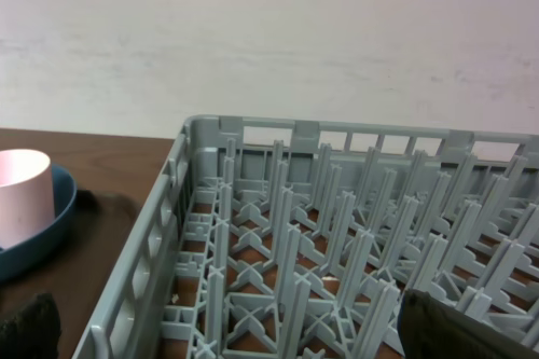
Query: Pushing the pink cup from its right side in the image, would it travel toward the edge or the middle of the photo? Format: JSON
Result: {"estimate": "the edge"}
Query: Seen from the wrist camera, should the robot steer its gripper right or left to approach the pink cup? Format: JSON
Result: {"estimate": "left"}
